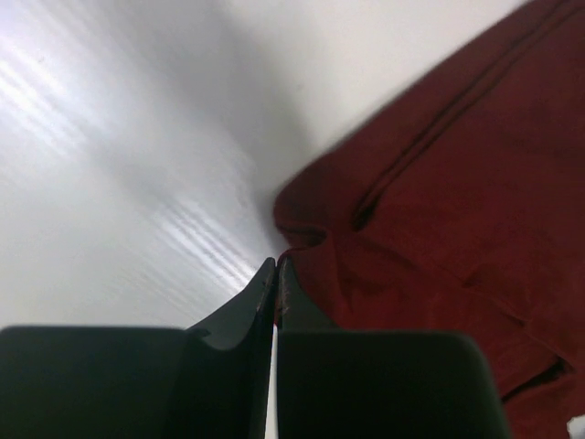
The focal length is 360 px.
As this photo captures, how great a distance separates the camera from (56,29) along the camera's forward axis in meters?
0.122

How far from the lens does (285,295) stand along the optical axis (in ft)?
0.332

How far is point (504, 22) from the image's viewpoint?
16.1 cm

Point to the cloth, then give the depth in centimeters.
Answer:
[439,219], 21.8 centimeters

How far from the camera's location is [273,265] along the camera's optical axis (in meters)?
0.135

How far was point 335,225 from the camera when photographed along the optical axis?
0.658ft

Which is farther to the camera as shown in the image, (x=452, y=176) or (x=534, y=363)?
(x=534, y=363)

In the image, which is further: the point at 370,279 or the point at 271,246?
the point at 370,279

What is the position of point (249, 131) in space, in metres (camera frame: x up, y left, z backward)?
(0.041, 0.019, -0.160)

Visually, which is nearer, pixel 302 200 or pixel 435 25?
pixel 435 25

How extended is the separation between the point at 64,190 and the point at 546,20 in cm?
23.0

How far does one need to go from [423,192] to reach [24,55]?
190mm

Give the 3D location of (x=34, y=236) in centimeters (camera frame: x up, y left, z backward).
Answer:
(-0.6, 11.7, -16.1)

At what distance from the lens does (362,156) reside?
18.1 centimetres

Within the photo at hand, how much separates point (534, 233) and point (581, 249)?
0.188 ft

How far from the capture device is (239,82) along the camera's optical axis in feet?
0.483

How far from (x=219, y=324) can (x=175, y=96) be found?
0.102m

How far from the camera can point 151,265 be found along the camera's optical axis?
0.609 feet
